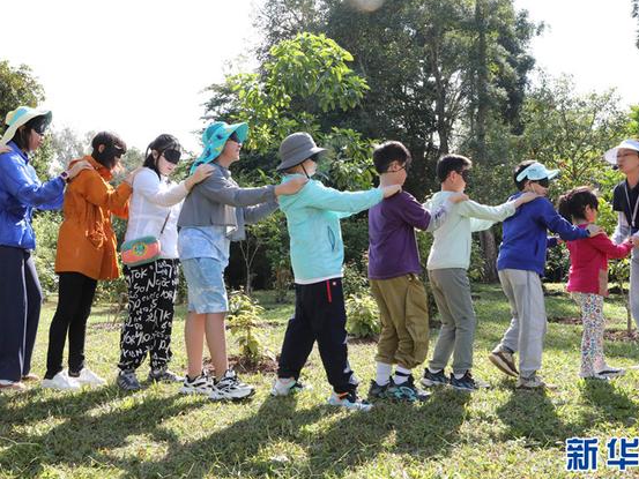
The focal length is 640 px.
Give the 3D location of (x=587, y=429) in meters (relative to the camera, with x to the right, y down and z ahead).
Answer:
(1.66, 1.18, 4.04)

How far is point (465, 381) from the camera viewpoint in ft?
16.7

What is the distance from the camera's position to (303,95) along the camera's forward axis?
6308mm

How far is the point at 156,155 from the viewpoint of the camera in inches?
196

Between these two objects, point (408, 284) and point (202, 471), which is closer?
point (202, 471)

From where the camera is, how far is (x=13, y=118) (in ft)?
14.9

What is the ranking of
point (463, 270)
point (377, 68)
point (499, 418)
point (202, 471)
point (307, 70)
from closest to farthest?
point (202, 471), point (499, 418), point (463, 270), point (307, 70), point (377, 68)

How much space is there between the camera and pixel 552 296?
53.5 feet

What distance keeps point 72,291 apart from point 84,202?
673mm

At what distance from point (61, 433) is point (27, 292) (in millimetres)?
1371

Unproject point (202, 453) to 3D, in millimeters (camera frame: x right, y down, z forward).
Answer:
(-649, 1188, 3522)

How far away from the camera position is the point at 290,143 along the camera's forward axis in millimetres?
4426

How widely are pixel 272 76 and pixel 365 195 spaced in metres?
2.64

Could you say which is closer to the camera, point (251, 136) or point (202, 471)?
point (202, 471)

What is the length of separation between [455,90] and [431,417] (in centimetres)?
2219

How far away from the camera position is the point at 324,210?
4.44 m

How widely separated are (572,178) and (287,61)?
45.2ft

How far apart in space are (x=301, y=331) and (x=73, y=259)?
175 centimetres

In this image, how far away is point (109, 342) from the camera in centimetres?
810

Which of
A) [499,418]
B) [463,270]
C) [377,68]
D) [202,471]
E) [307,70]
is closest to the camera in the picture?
[202,471]

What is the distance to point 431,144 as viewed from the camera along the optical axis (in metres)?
25.3

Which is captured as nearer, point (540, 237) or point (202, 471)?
point (202, 471)

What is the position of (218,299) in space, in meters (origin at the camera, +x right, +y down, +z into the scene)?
(-0.72, 0.43, 4.55)
